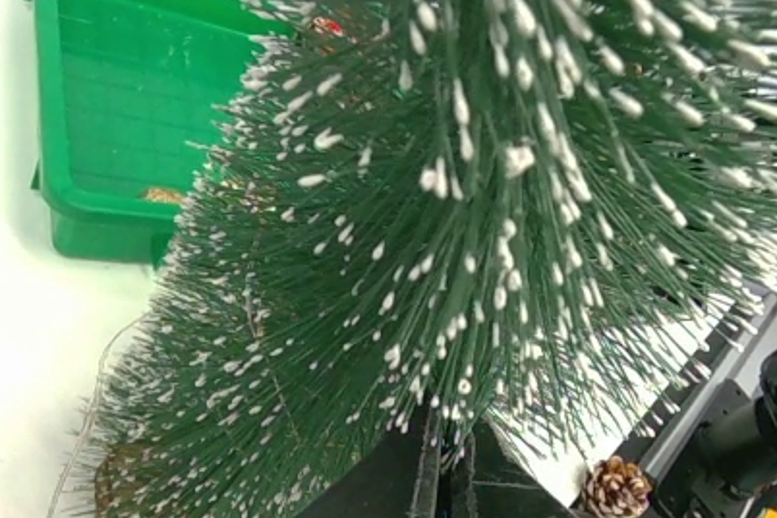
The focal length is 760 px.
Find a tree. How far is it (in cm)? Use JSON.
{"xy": [520, 134], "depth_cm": 10.0}
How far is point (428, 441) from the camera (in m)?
0.113
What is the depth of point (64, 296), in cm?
38.8
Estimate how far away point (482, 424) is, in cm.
12.0
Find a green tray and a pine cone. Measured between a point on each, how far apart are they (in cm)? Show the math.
Green tray: pixel (143, 41), depth ≈ 51.1 cm
Pine cone: pixel (615, 488), depth ≈ 51.6 cm
Difference across the image ≈ 44.3 cm
Depth difference = 51.6 − 51.1 = 0.5 cm
Total distance = √(difference across the image² + depth difference²) = √(44.3² + 0.5²) = 44.3 cm
